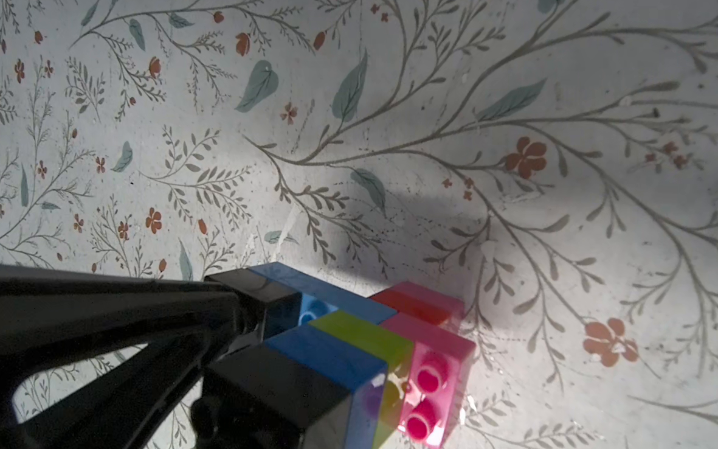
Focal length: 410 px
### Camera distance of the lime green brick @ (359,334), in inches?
5.0 inches from the camera.

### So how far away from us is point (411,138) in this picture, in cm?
I'd estimate 19.1 centimetres.

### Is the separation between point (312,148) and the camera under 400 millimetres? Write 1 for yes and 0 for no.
1

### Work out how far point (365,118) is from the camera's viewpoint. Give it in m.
The camera is 0.203 metres from point (365,118).

